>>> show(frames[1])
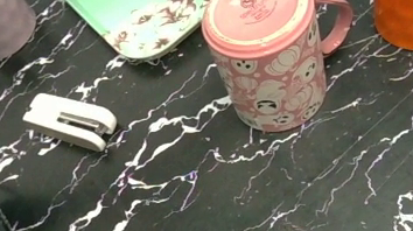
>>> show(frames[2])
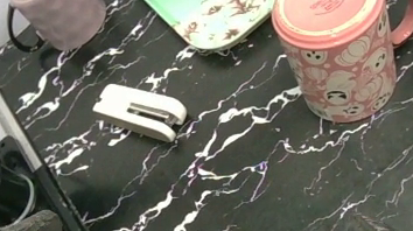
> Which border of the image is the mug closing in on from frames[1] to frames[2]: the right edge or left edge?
right edge
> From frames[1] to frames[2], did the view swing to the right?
no
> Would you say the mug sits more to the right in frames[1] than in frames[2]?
no
